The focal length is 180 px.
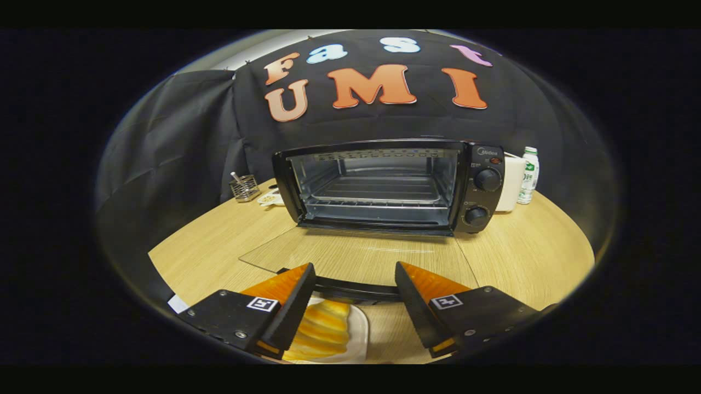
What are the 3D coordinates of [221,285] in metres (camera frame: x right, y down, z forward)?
(-0.244, 0.172, 0.225)

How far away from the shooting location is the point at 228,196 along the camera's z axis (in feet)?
3.417

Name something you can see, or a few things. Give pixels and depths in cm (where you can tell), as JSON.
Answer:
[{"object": "plastic bottle", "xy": [529, 175]}, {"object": "wire holder", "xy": [245, 187]}, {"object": "small white dish", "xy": [269, 199]}, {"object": "black toaster oven", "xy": [384, 186]}, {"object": "white plate", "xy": [358, 334], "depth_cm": 13.6}]

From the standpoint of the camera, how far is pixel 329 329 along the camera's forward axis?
0.137m

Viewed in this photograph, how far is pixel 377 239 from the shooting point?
294 mm

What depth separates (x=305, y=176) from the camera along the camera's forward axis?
13.42 inches

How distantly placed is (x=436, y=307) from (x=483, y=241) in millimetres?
235

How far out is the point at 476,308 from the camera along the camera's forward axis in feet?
0.189

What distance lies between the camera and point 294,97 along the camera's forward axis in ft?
2.269

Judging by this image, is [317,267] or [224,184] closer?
[317,267]

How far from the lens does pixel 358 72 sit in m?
0.551

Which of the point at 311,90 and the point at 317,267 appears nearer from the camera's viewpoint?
the point at 317,267

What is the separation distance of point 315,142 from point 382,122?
1.122 ft

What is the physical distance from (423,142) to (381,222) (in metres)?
0.158

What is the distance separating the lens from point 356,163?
511mm

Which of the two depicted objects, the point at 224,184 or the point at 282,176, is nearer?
the point at 282,176

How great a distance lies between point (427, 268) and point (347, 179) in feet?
1.072

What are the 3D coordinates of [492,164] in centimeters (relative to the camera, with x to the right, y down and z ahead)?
(16.9, -5.5, 16.8)
